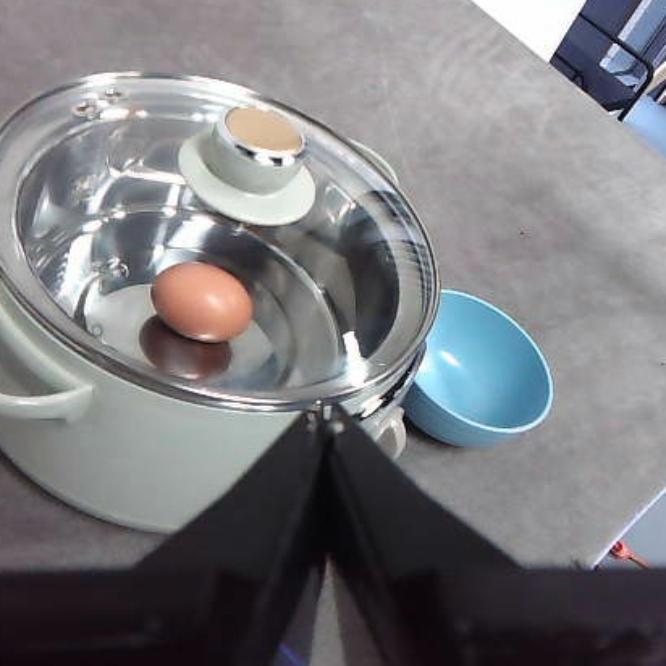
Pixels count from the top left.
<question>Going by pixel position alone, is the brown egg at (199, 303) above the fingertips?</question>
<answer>Yes.</answer>
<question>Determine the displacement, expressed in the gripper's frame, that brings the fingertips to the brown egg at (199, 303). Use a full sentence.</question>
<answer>The hand-frame displacement from the fingertips to the brown egg at (199, 303) is 0.068 m to the left, 0.082 m down and 0.258 m forward.</answer>
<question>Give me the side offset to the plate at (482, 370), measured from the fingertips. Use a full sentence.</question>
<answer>To be in line with the plate at (482, 370), the fingertips should slide 0.116 m to the right.</answer>
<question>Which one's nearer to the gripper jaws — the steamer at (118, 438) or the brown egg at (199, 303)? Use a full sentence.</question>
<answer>The hand is nearer to either the steamer at (118, 438) or the brown egg at (199, 303), and that one is the steamer.</answer>
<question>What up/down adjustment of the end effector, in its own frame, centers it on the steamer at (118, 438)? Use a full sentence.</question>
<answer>In the tool frame, the vertical correction needed to align with the steamer at (118, 438) is 0.104 m down.</answer>
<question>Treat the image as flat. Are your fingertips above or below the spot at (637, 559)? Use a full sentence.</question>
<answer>The fingertips appear above the spot at (637, 559) in the image.</answer>
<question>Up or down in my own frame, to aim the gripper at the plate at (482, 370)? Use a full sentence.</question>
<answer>In the end effector's frame, the vertical direction toward the plate at (482, 370) is down.</answer>
